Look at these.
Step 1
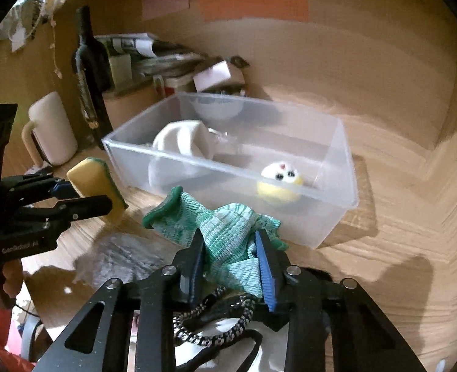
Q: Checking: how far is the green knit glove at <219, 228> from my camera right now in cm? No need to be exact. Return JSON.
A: {"estimate_cm": 11}
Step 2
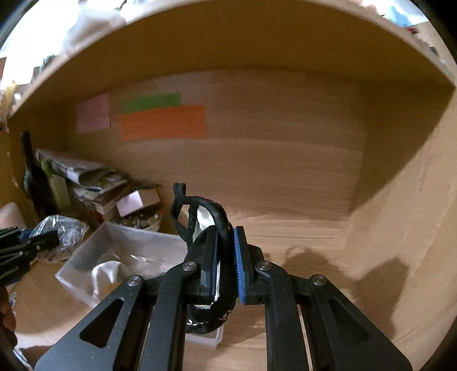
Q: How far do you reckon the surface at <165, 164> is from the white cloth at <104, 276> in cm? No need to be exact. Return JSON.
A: {"estimate_cm": 25}
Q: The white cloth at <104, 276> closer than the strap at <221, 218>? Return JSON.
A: {"estimate": false}
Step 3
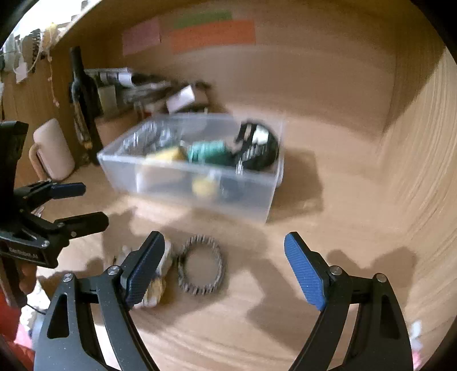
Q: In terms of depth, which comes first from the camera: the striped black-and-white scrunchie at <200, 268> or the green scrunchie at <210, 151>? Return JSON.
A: {"estimate": "striped black-and-white scrunchie"}
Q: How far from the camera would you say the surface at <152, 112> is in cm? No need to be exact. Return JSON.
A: {"estimate_cm": 34}
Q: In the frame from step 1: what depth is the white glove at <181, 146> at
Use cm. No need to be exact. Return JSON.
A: {"estimate_cm": 21}
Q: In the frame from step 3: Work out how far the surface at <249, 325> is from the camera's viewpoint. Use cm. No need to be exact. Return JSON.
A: {"estimate_cm": 12}
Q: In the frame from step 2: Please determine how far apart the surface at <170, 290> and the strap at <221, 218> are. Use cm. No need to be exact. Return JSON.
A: {"estimate_cm": 6}
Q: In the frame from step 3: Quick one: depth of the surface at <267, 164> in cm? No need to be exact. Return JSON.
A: {"estimate_cm": 18}
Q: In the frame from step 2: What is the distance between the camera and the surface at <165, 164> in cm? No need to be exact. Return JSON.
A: {"estimate_cm": 35}
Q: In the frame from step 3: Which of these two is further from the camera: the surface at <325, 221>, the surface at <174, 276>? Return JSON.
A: {"estimate": "surface at <325, 221>"}
